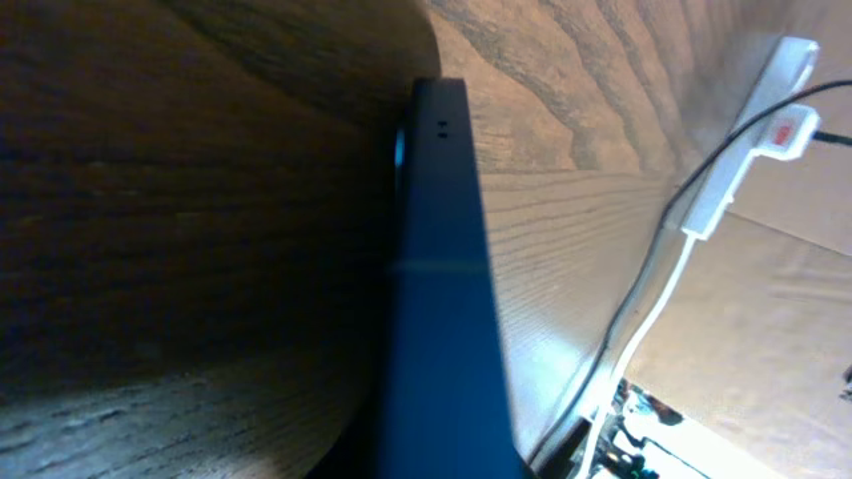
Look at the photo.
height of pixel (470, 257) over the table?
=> ~2.8 centimetres
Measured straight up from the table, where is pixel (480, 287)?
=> ~3.1 centimetres
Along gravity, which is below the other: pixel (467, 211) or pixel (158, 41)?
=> pixel (158, 41)
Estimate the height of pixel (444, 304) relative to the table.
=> ~3.0 centimetres
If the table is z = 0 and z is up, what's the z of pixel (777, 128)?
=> ~2.6 centimetres
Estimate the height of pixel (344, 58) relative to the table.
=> ~0.0 centimetres
